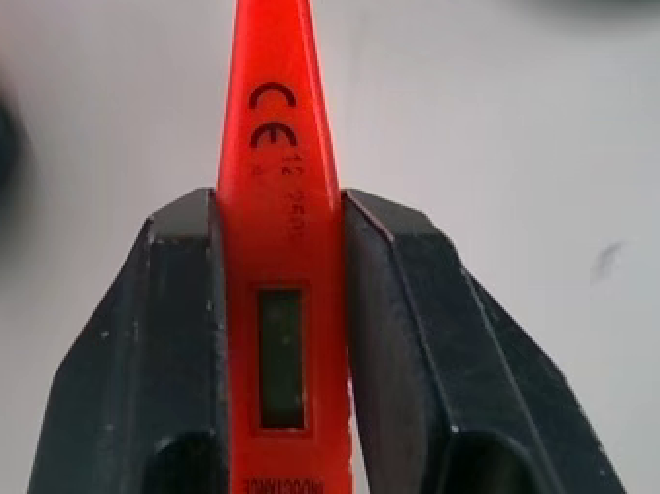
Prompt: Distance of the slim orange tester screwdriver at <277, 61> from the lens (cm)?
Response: 9.1 cm

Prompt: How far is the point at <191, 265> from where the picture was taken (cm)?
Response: 7.7 cm

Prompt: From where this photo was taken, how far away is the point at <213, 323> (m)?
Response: 0.069 m

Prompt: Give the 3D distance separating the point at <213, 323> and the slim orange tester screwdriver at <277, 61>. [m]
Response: 0.037 m

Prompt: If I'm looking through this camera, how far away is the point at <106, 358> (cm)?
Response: 6.7 cm

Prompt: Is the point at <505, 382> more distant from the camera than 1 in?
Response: yes

